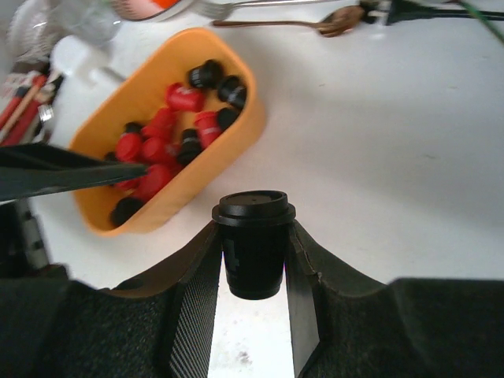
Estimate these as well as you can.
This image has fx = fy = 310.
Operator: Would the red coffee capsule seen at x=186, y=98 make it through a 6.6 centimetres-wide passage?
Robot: Yep.
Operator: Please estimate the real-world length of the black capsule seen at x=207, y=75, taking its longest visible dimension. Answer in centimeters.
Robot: 4.6 centimetres.
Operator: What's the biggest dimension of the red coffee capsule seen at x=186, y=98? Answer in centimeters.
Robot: 4.7 centimetres.
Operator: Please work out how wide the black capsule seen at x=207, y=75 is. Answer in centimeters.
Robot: 2.9 centimetres.
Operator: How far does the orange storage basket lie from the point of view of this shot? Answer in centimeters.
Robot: 39.2 centimetres.
